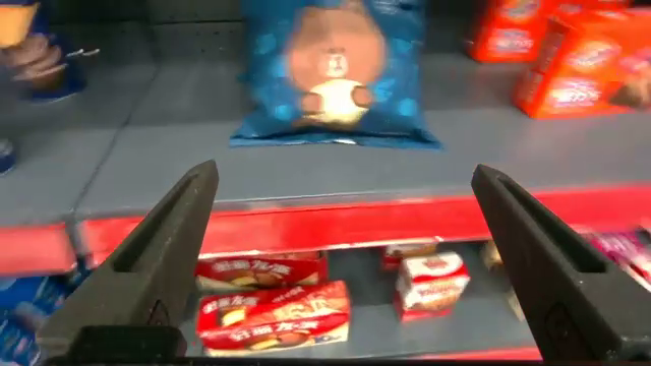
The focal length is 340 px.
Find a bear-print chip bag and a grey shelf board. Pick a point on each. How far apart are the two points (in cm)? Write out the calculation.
Bear-print chip bag: pixel (331, 76), depth ≈ 28.4 cm
Grey shelf board: pixel (482, 326), depth ≈ 60.0 cm
Gap in the image plane ≈ 44.5 cm
Depth gap = 60.0 - 28.4 = 31.6 cm
Straight-line distance = √(gap in the image plane² + depth gap²) = √(44.5² + 31.6²) = 54.6 cm
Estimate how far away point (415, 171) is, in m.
0.310
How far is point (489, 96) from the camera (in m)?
0.414
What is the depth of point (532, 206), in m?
0.100
